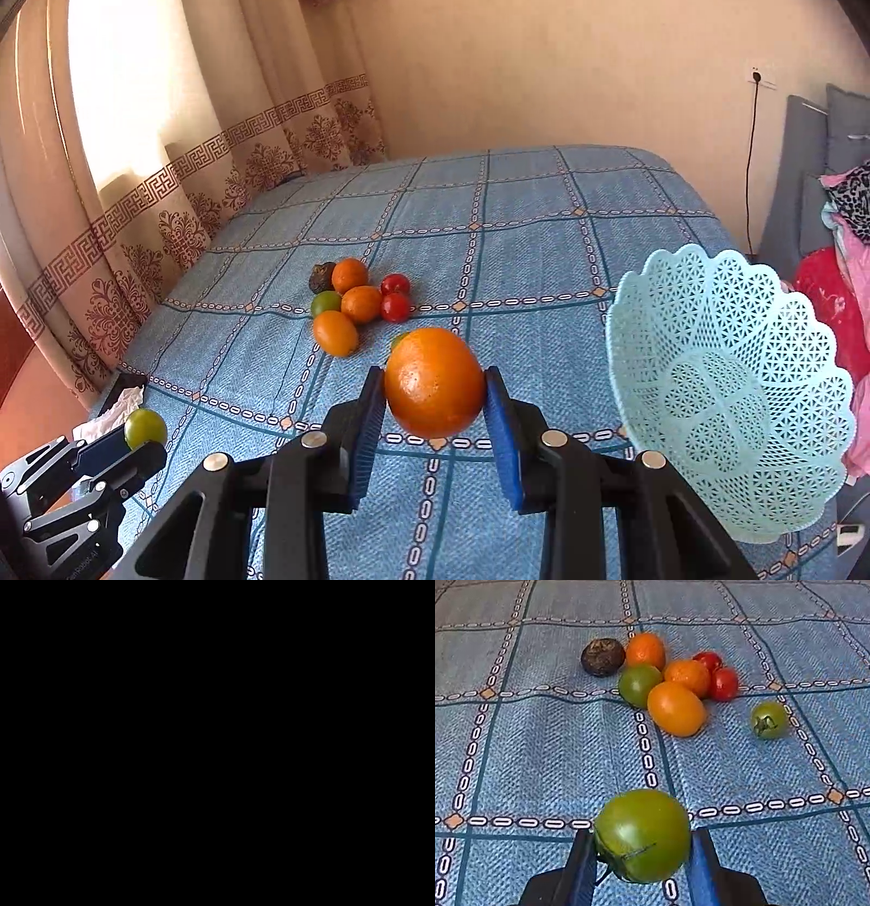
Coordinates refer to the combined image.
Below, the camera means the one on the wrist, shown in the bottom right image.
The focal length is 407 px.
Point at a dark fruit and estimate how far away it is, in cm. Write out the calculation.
Pixel: (602, 656)
Edges: (579, 657), (624, 657)
Apparent size = 624 − 579 = 45 px
Actual size ≈ 4.0 cm
Depth = focal length × actual size / apparent size = 407 × 4.0 / 45 = 36.2 cm
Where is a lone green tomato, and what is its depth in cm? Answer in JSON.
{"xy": [769, 721], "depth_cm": 29.0}
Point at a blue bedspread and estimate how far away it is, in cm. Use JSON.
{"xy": [489, 764], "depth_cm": 26.7}
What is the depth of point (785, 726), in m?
0.30
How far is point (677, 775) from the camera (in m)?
0.27
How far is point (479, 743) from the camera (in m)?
0.28
